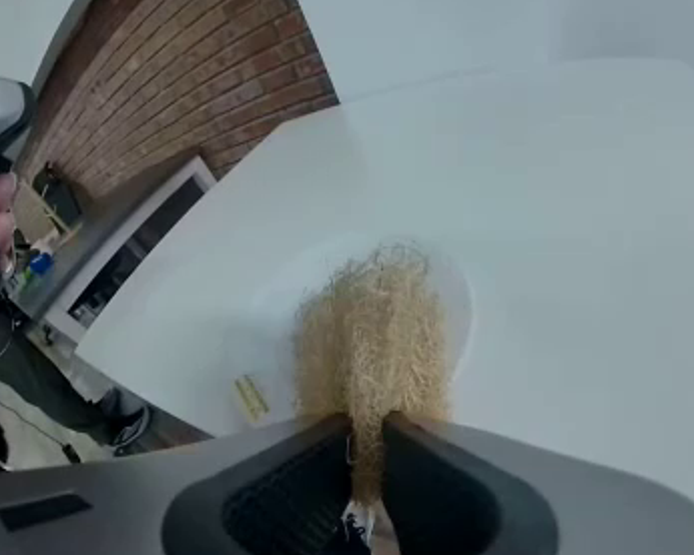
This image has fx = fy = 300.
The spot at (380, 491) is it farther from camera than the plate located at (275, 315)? No
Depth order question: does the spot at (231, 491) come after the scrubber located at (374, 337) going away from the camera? No
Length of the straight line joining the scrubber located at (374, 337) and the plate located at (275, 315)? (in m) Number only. 0.120
